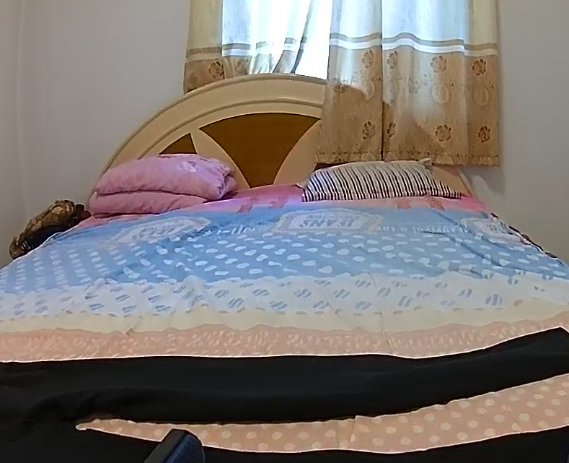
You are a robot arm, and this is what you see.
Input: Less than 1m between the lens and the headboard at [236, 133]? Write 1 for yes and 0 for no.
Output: 0
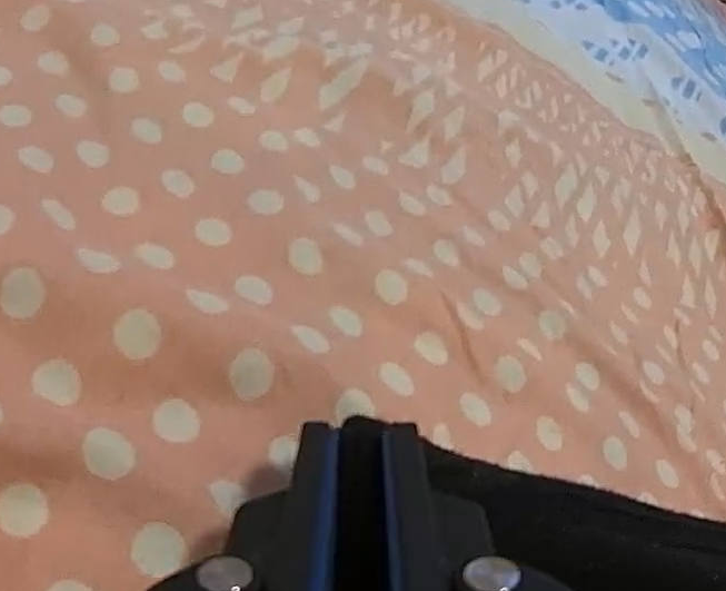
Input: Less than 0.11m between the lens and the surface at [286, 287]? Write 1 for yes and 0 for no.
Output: 0
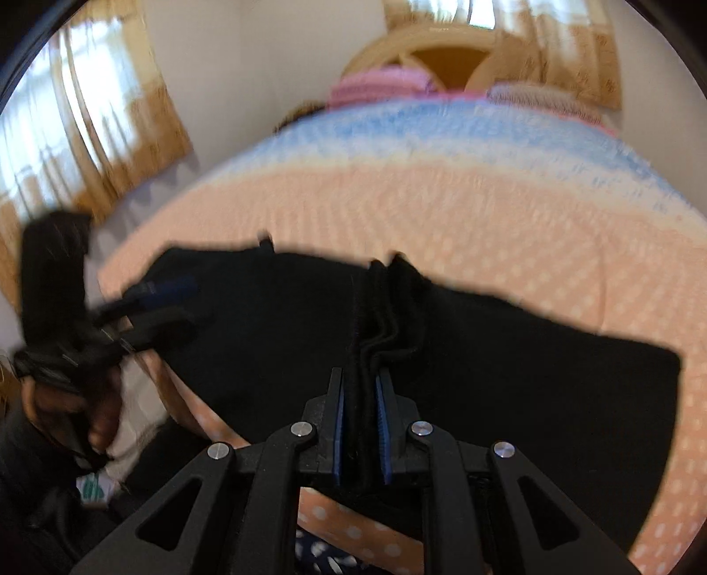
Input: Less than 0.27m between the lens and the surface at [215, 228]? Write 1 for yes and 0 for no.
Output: 0
